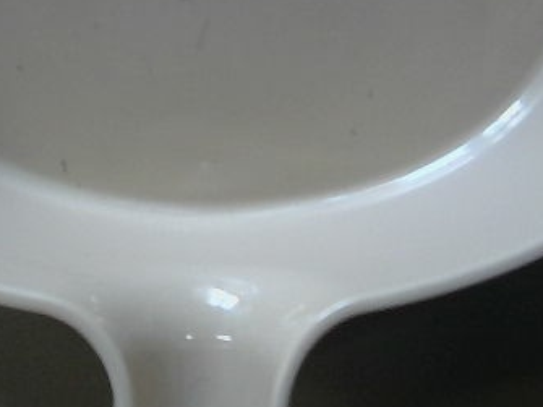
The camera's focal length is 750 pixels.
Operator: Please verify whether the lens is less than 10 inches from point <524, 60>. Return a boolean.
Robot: true
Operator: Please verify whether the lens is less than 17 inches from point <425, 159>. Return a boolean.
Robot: true
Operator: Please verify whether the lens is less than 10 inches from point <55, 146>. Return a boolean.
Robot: true
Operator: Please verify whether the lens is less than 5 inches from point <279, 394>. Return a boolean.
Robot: false
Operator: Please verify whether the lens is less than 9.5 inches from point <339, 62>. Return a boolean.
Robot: true
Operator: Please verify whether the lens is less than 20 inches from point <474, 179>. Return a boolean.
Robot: true
